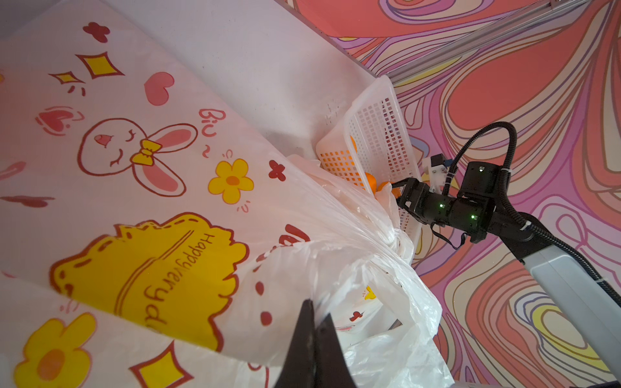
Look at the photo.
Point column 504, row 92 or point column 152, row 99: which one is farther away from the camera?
Point column 504, row 92.
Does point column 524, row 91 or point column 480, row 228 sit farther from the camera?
Point column 524, row 91.
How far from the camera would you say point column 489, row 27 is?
57 centimeters.
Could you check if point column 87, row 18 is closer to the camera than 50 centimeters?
Yes.
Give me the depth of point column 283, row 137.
38 centimeters.
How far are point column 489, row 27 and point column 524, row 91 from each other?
18 centimeters.
